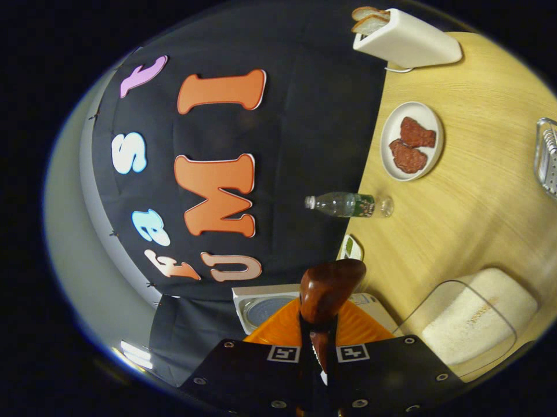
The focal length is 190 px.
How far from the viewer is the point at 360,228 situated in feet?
2.03

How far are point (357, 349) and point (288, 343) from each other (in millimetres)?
35

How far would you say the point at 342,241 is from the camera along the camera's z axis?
795 mm

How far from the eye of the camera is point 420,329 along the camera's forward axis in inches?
8.84

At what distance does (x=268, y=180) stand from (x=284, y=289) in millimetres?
399

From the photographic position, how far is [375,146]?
49.6 cm

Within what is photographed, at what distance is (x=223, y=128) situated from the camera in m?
0.53

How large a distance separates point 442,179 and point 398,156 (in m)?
0.14

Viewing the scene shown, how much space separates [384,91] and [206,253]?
1019 mm

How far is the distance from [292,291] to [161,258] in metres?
0.82

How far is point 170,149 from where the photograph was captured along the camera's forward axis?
555 millimetres

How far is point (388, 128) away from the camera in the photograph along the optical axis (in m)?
0.37

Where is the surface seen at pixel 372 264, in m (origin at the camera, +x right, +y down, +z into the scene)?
(0.291, 0.206, 0.507)

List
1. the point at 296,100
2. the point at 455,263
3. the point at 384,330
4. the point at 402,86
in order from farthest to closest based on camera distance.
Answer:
the point at 296,100, the point at 402,86, the point at 455,263, the point at 384,330

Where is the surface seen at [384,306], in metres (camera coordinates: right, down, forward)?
(0.289, 0.326, 0.401)

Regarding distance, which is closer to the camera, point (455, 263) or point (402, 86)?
point (455, 263)

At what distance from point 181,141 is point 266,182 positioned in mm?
354

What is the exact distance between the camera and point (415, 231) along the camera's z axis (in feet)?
1.05

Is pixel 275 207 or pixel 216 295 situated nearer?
pixel 275 207

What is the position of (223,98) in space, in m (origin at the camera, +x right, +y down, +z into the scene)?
(-0.193, -0.386, 0.469)

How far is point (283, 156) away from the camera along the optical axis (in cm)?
58.5

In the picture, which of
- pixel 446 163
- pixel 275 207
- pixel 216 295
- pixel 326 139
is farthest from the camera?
pixel 216 295

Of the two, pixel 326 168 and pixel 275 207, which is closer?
pixel 326 168
